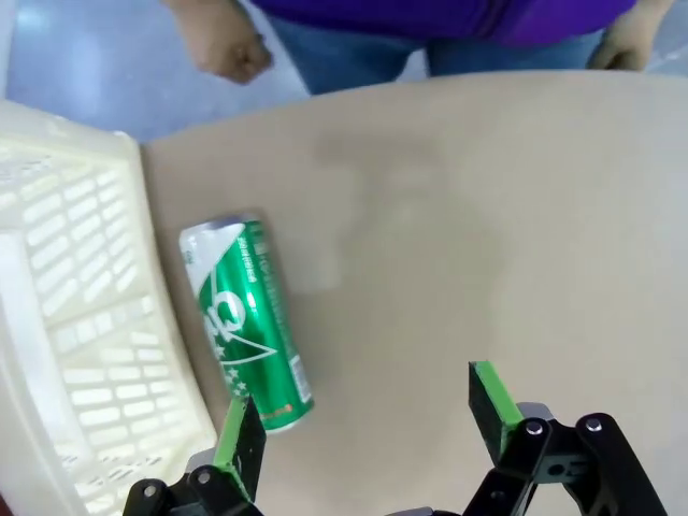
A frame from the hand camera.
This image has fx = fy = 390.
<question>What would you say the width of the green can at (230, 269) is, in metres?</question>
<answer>I'd estimate 0.049 metres.</answer>
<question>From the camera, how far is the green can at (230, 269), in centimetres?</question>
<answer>Approximately 21.7 centimetres.</answer>
